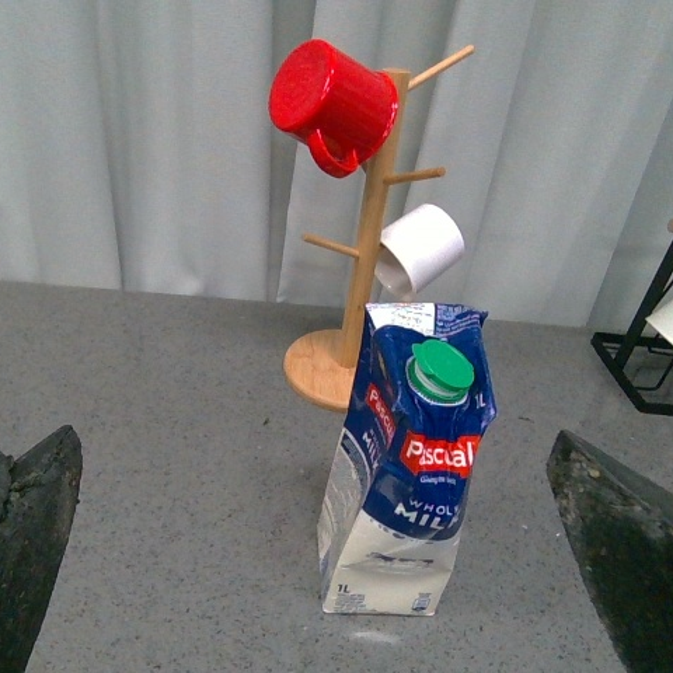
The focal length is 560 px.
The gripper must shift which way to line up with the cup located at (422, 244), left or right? Right
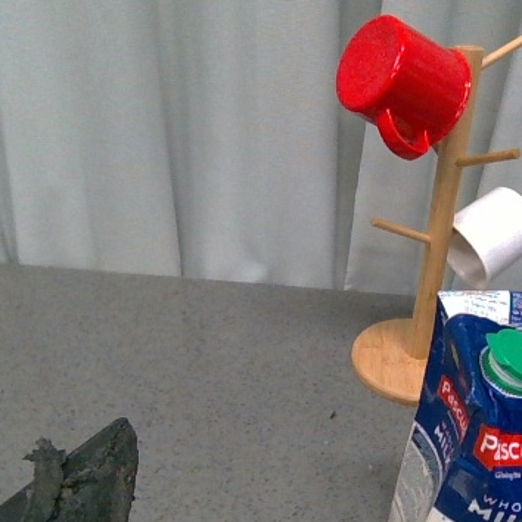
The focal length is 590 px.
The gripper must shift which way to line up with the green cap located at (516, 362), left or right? Right
